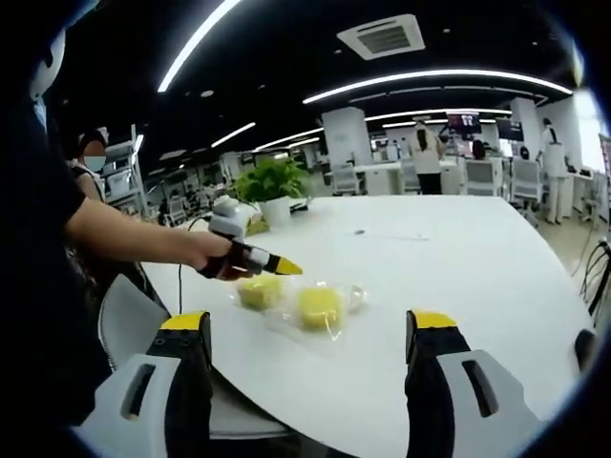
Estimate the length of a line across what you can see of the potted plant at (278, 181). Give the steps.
Actual span ~ 26.4 cm
Edge pixels: (258, 204), (295, 163)
Span in pixels = sqrt((295 - 258)**2 + (204 - 163)**2) = 55 px
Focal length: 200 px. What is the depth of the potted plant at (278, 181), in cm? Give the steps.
Depth = focal length * actual span / span in pixels = 200 * 26.4 / 55 = 96.0 cm
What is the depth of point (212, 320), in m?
0.37
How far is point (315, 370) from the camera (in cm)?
23.4
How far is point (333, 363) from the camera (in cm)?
24.1
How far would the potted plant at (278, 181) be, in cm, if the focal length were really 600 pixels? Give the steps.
Depth = focal length * actual span / span in pixels = 600 * 26.4 / 55 = 288.0 cm
